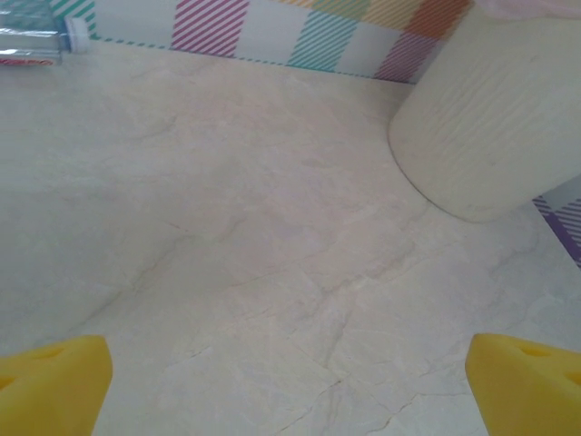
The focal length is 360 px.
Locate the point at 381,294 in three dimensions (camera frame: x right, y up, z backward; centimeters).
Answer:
(10.1, -7.9, -37.4)

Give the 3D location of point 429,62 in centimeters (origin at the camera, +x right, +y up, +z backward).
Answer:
(26.4, 28.7, -64.6)

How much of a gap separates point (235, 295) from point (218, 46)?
354 millimetres

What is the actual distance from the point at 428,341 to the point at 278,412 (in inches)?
7.06

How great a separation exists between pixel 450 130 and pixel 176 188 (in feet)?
1.053

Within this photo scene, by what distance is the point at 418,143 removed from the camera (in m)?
0.467

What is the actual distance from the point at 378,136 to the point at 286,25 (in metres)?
0.202

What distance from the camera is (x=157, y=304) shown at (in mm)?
284

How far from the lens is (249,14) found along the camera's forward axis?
1.512 ft

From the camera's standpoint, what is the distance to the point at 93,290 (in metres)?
0.271

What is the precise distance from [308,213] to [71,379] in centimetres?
32.8

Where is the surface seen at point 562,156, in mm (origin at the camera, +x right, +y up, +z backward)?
(297, 67, -378)

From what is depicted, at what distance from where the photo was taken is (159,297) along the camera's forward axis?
287 millimetres

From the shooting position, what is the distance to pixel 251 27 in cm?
47.9

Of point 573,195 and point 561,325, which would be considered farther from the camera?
point 573,195

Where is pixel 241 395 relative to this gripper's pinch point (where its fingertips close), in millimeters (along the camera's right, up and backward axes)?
(-35, -100, -179)

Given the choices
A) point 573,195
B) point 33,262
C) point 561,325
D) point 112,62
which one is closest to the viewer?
point 33,262

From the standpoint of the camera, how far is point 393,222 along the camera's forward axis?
0.440 metres

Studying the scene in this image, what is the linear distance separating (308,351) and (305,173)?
0.675 feet

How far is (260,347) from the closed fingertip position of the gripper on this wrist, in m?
0.218

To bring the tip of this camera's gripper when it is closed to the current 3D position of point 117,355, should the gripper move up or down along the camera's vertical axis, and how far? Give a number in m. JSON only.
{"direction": "down", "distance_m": 0.063}

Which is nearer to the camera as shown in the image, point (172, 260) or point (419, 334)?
point (172, 260)

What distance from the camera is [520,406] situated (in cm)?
7.4

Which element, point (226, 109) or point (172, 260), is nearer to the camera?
point (172, 260)

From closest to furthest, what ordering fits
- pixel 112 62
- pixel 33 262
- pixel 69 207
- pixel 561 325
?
pixel 33 262, pixel 69 207, pixel 112 62, pixel 561 325

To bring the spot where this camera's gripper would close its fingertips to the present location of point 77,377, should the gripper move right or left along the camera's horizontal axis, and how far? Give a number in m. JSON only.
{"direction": "left", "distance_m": 0.047}

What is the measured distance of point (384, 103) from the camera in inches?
22.86
